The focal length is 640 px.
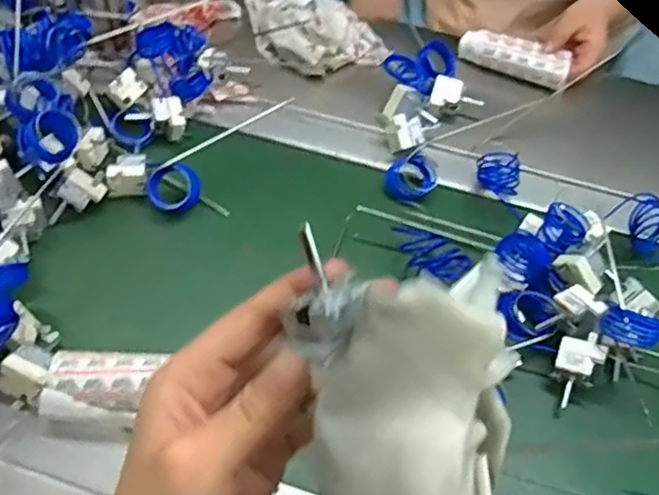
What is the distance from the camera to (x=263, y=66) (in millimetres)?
729

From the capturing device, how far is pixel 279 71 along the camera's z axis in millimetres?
730

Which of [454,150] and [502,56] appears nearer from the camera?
[454,150]

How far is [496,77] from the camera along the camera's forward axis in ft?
2.555

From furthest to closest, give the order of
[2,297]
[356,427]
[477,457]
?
[2,297] → [477,457] → [356,427]

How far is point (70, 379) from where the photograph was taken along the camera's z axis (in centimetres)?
46.9

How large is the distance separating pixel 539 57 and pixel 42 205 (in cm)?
56.0

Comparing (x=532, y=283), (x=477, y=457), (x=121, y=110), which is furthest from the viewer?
(x=121, y=110)

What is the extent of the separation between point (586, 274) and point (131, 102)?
47.1cm

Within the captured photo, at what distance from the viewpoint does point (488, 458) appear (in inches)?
9.69

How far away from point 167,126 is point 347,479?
1.747 feet

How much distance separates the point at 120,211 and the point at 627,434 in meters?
0.489

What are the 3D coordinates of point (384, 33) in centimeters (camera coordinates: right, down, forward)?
(7.2, -27.8, 83.6)

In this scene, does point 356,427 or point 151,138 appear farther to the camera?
point 151,138

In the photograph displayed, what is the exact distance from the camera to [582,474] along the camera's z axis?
0.515 meters

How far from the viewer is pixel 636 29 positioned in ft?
2.883

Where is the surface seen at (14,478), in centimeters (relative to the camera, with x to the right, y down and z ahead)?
(-22.3, 16.3, 45.4)

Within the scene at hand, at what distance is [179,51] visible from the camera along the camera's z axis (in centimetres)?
69.3

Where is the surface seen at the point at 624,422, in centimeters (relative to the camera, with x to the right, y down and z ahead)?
(23.9, 14.2, 52.2)

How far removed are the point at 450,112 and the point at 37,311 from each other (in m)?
0.463

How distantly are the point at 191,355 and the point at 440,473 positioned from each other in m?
0.103

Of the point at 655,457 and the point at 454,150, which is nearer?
the point at 655,457

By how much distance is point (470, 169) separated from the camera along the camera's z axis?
0.680m
